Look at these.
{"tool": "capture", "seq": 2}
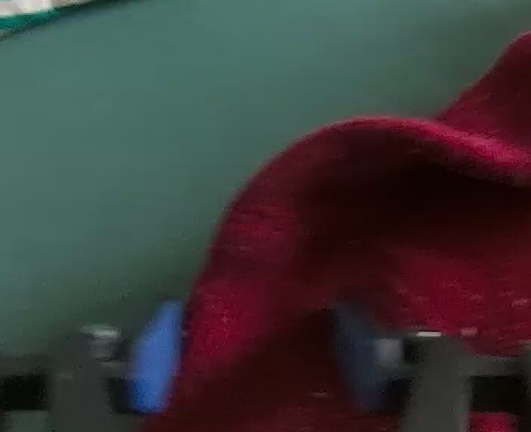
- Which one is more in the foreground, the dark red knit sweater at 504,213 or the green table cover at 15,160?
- the dark red knit sweater
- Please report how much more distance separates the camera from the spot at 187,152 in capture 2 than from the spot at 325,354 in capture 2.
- around 79 mm
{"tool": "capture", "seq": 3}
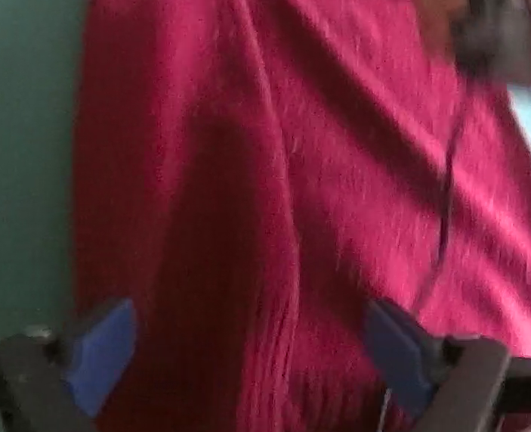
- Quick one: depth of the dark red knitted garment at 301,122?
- around 304 mm
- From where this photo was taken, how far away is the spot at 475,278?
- around 294 mm
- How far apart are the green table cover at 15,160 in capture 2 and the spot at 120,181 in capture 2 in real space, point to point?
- around 55 mm
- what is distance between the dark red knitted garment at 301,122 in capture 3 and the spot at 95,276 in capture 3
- around 145 mm
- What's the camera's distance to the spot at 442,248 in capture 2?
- around 158 mm
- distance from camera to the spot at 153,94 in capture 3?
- around 254 mm
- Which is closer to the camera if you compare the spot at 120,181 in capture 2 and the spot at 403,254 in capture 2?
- the spot at 403,254 in capture 2
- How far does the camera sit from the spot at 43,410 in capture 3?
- around 77 mm
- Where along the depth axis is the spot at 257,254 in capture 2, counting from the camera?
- around 154 mm
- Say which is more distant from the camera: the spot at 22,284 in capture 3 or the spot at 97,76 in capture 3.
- the spot at 97,76 in capture 3
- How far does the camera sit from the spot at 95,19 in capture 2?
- around 288 mm
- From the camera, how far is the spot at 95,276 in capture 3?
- around 213 mm
